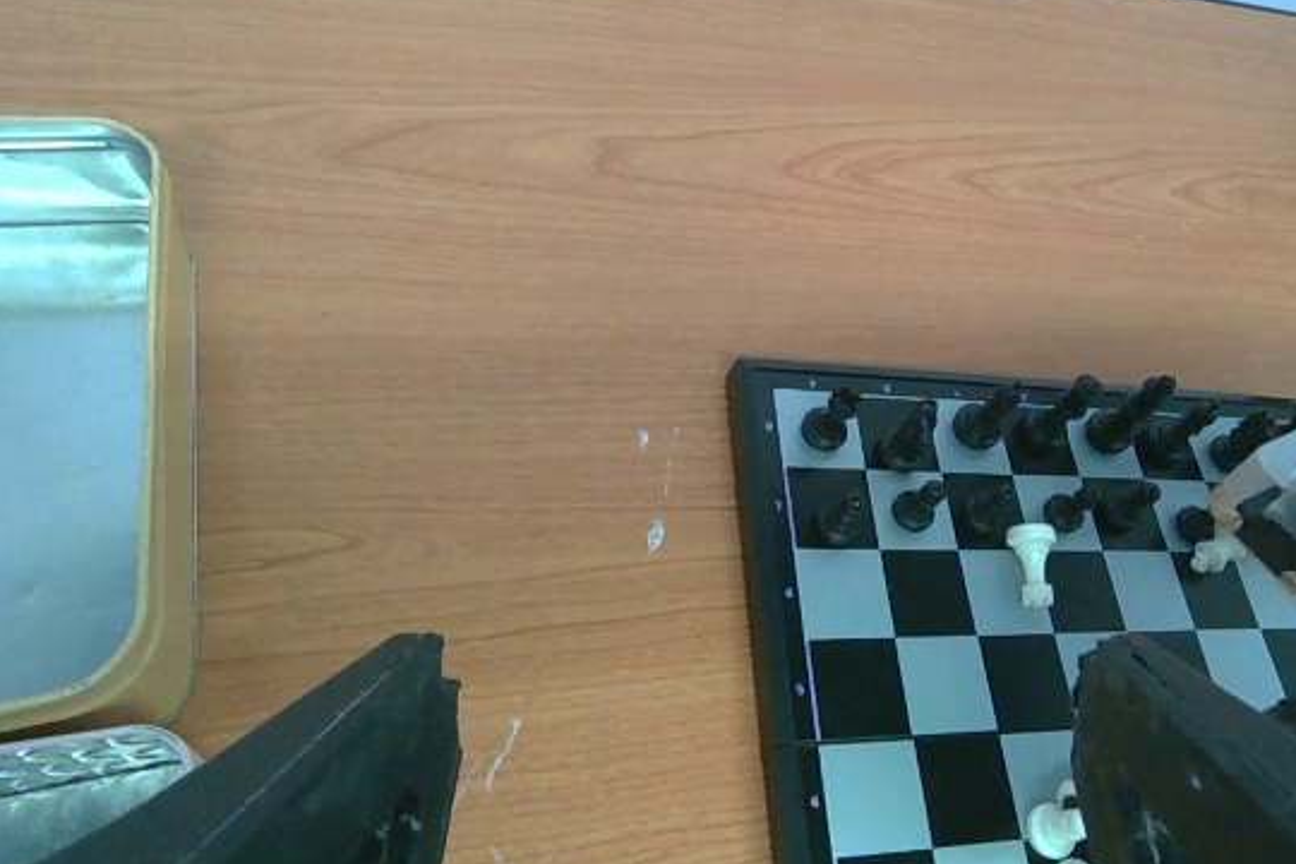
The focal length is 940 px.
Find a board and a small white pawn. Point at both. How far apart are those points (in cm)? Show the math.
Board: at (915, 692), depth: about 31.0 cm
Small white pawn: at (1033, 541), depth: about 34.1 cm
Difference across the image: about 6.5 cm
Depth difference = 34.1 - 31.0 = 3.1 cm
Distance = sqrt(difference across the image^2 + depth difference^2) = sqrt(6.5^2 + 3.1^2) = 7.2 cm
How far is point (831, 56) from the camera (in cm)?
51.0
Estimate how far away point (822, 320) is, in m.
0.41
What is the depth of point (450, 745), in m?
0.10
